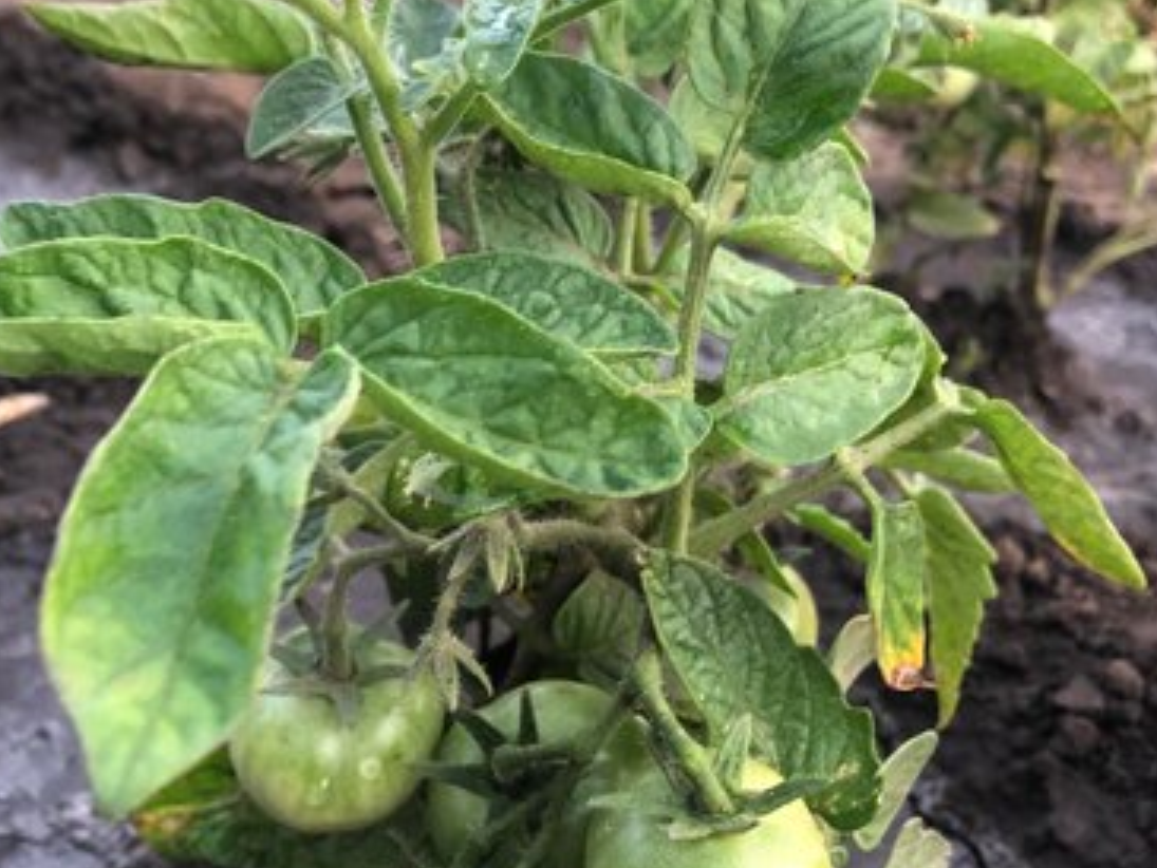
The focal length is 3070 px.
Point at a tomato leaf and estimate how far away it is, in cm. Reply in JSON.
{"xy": [182, 559], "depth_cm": 51.3}
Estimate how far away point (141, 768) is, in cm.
48.5
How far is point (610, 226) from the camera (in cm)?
70.2
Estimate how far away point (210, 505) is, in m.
0.519
